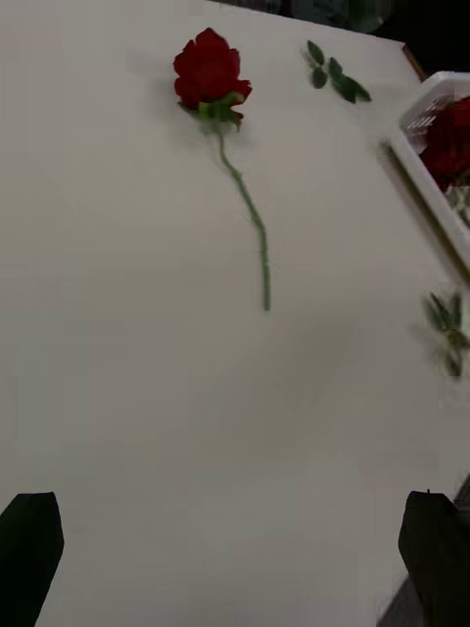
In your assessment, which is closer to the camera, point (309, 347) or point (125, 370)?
point (125, 370)

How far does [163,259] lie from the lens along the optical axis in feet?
1.153

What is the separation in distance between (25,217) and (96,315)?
3.75 inches

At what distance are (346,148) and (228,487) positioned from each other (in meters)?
0.518

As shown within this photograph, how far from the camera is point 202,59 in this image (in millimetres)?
397

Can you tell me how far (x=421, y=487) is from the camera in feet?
1.368

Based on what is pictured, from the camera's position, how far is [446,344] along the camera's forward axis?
1.778 ft

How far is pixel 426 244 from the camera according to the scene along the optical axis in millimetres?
613

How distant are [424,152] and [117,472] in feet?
2.279

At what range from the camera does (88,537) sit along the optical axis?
248 mm

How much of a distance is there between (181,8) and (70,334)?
18.71 inches

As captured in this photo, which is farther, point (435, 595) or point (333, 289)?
point (333, 289)

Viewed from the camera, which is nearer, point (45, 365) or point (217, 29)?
point (45, 365)

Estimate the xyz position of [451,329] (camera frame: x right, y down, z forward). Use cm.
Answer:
(31.9, 2.3, 55.7)

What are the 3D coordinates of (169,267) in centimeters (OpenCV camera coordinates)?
(-5.8, -4.2, 35.2)

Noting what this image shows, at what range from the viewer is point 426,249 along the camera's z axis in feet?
1.995

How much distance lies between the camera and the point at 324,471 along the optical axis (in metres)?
0.360
